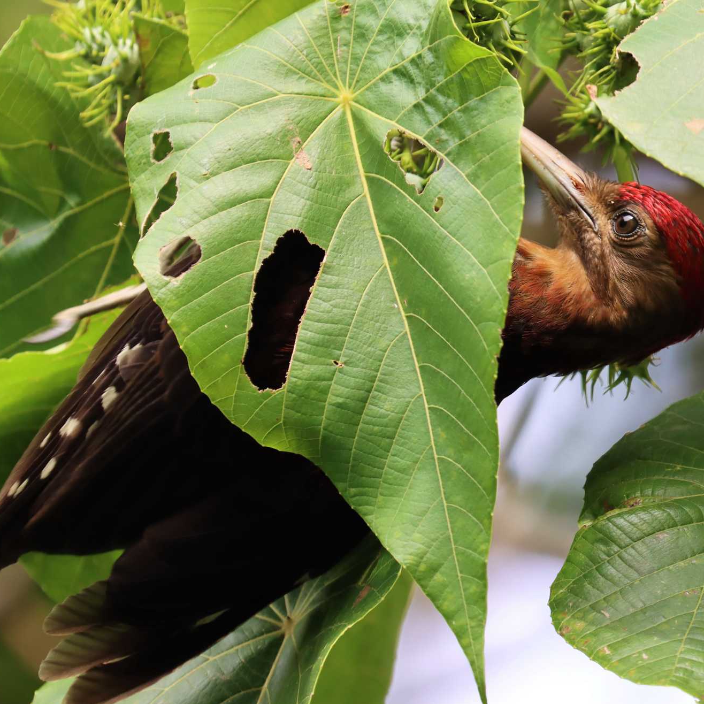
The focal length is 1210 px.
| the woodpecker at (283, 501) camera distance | 340 millimeters |
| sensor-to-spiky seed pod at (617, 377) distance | 368 millimeters |
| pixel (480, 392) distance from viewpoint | 252 millimeters |
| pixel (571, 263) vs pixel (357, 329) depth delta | 102 millimeters |
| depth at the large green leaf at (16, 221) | 377 millimeters |
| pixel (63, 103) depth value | 367 millimeters |
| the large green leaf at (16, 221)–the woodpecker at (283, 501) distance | 125 millimeters |
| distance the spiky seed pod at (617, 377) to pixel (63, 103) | 188 millimeters |
